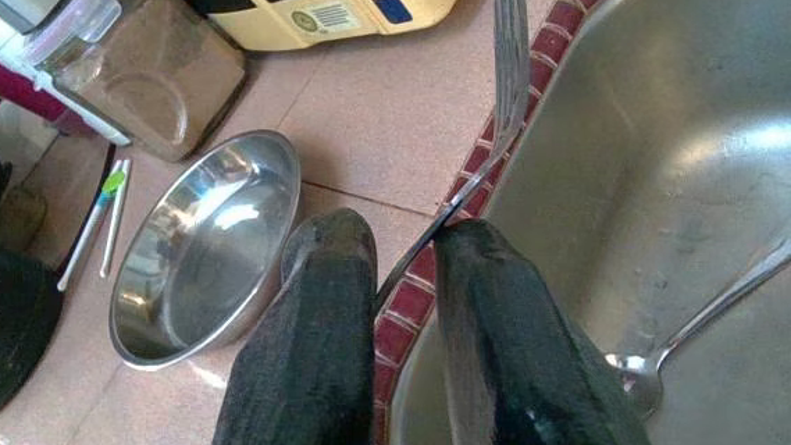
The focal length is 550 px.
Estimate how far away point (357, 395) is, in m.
0.06
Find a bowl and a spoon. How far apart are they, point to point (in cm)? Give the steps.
Bowl: pixel (196, 281), depth ≈ 37.6 cm
Spoon: pixel (641, 371), depth ≈ 31.8 cm
Offset in the image plane ≈ 27.8 cm
Depth offset = 37.6 − 31.8 = 5.8 cm
Distance = √(offset in the image plane² + depth offset²) = √(27.8² + 5.8²) = 28.4 cm
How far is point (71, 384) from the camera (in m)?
0.41
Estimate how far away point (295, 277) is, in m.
0.08
